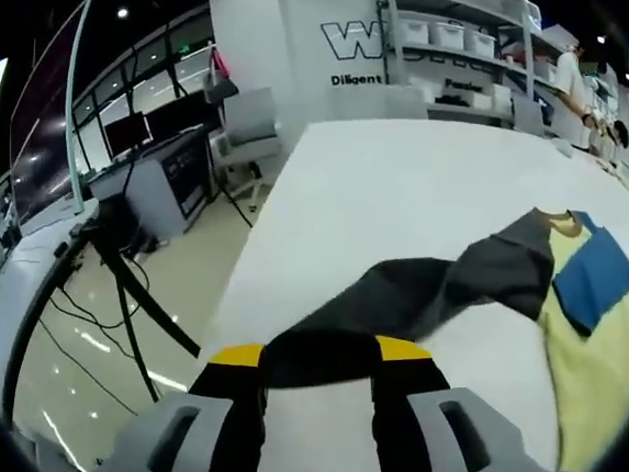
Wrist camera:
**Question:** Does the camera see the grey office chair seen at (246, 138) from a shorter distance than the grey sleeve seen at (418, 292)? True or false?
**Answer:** False

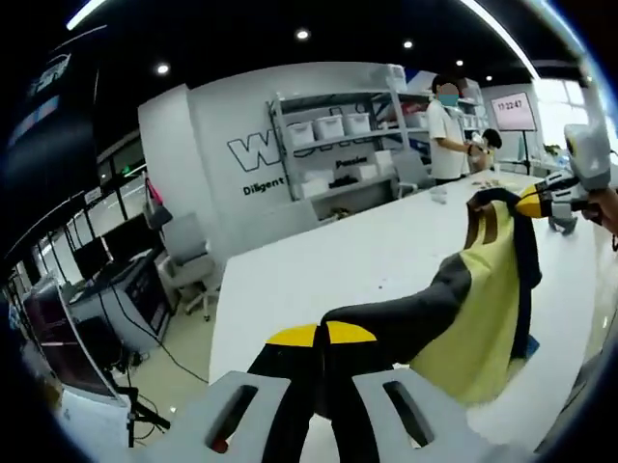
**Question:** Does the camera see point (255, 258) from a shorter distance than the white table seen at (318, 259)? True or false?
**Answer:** False

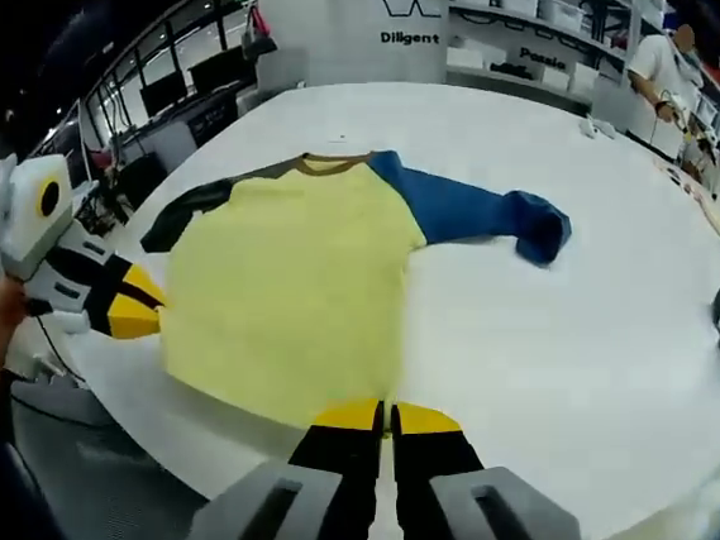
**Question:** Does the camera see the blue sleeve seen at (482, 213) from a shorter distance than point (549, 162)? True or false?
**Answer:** True

